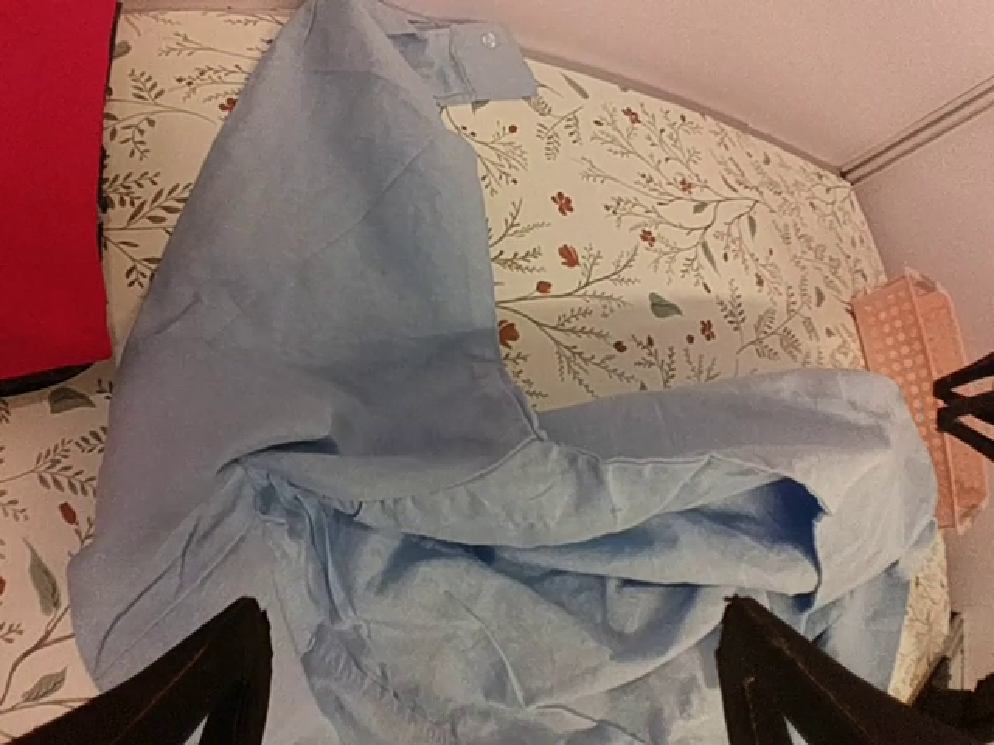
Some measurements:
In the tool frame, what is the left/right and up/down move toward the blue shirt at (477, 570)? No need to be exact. Shift 0.01 m left and 0.08 m down.
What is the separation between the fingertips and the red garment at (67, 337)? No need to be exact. Approximately 0.17 m.
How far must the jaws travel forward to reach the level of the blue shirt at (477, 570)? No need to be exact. Around 0.09 m forward.
